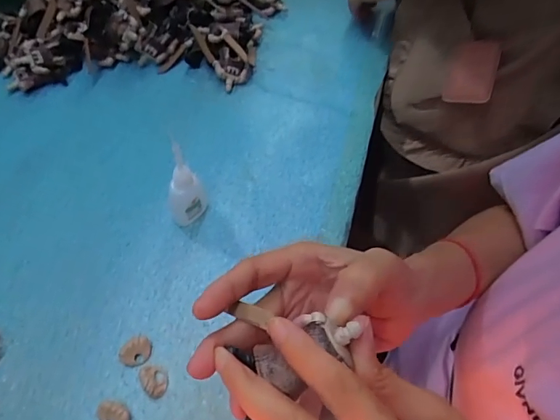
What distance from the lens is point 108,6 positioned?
0.482 metres

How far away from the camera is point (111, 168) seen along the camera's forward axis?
1.358ft

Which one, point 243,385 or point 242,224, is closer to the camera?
point 243,385

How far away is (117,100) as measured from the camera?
45.3 centimetres

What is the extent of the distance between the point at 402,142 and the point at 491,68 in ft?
0.487

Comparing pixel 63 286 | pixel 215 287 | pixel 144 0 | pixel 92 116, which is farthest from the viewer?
pixel 144 0

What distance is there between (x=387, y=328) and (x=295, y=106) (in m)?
0.286

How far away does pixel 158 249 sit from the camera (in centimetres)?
37.6

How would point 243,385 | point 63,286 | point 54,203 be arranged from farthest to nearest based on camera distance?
point 54,203 → point 63,286 → point 243,385

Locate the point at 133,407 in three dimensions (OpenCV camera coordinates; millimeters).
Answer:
(-108, 145, 311)

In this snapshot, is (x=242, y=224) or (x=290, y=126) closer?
(x=242, y=224)

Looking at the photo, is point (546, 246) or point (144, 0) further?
point (144, 0)

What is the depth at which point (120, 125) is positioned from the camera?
43.8 cm

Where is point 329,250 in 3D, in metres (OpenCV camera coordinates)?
(0.027, 0.022, 0.243)

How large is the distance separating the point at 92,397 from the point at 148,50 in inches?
13.94

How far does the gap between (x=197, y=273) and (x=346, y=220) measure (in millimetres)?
145

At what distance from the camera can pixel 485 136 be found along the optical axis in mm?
440

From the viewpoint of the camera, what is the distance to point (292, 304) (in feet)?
0.775

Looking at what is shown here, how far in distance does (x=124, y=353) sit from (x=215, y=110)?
0.868 feet

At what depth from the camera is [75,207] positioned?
0.391 meters

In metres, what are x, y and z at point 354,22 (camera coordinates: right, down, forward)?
(0.092, -0.234, 0.549)

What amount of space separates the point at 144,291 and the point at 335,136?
24.2 cm

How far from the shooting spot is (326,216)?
1.337ft
